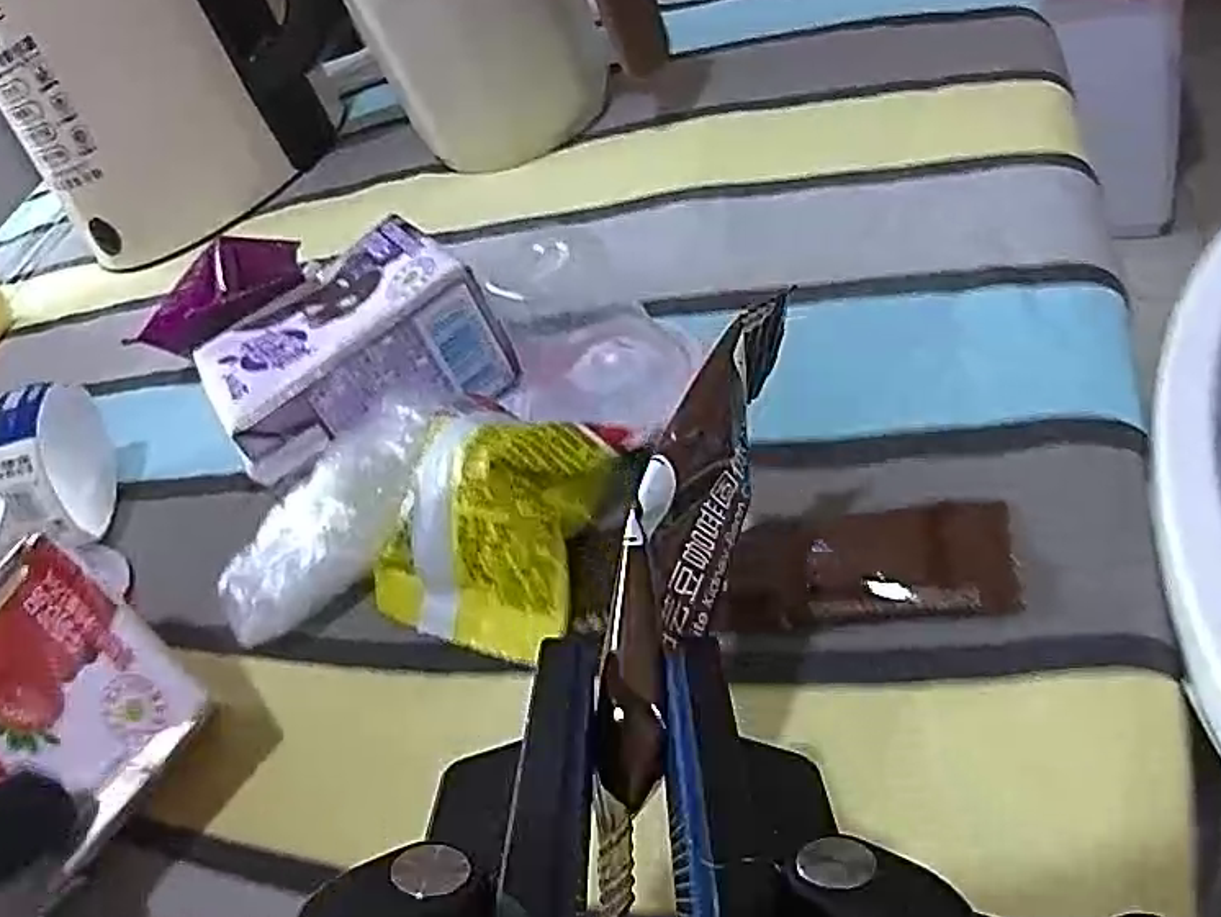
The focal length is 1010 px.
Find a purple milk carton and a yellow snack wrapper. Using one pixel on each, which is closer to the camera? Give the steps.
Purple milk carton: pixel (400, 321), depth ~ 23.3 cm
Yellow snack wrapper: pixel (473, 565), depth ~ 19.8 cm
Comparison: 19.8 < 23.3
Closer: yellow snack wrapper
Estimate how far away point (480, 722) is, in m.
0.19
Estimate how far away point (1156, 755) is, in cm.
14.1
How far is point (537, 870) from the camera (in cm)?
7.9
